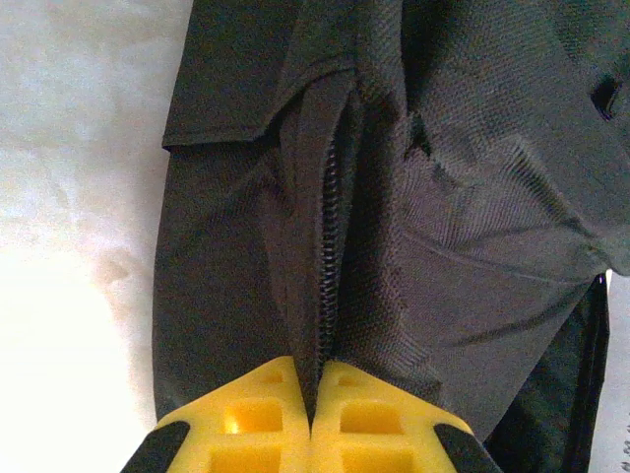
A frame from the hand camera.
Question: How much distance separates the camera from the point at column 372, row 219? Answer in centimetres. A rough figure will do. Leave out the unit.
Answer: 9

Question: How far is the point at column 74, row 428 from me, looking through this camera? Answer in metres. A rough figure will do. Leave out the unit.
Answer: 0.16

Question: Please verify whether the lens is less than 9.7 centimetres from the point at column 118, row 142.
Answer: no

